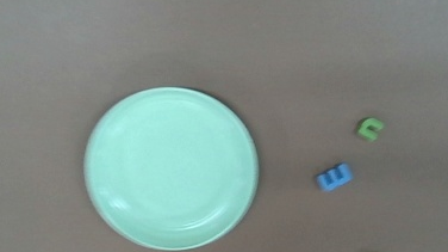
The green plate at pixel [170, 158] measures 20.2 centimeters across.
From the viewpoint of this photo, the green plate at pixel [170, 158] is 56.5 centimeters away.
